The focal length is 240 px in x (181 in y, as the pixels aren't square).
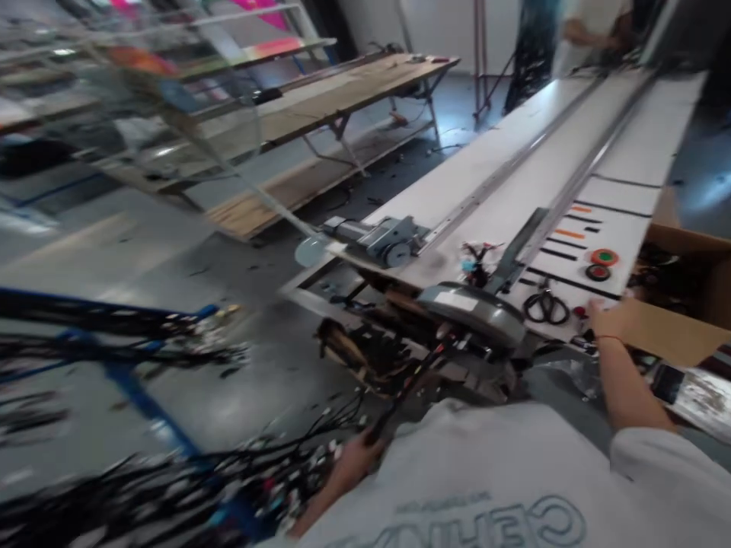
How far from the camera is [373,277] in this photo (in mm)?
891

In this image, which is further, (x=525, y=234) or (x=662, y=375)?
(x=662, y=375)

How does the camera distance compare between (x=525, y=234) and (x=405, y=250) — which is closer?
(x=525, y=234)

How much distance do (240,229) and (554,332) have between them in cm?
243.7

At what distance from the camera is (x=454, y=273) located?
0.609 metres

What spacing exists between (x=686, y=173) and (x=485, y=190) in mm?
2155

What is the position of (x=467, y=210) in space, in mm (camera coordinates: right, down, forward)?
(313, -276, 724)

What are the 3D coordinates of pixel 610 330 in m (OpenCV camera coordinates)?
(0.464, 0.154, 0.338)

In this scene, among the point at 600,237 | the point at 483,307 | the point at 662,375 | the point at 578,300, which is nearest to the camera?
the point at 483,307

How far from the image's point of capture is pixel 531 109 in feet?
3.503

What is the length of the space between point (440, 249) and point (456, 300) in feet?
1.102

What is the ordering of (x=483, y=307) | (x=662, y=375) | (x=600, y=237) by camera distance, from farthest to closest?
(x=662, y=375)
(x=600, y=237)
(x=483, y=307)

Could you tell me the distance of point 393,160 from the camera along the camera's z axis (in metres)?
2.513

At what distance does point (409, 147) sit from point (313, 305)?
2617 mm

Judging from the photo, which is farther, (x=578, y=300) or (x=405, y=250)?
(x=405, y=250)

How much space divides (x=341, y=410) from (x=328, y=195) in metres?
2.276

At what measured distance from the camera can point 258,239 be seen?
7.676 ft

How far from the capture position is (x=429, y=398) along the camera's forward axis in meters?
1.184

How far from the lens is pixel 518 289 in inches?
19.86

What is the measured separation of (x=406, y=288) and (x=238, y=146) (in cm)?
115.4

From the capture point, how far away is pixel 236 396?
1.710 meters

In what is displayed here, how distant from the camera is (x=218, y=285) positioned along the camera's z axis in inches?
95.01

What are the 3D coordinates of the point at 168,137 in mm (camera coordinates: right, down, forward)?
(-839, -844, 1560)
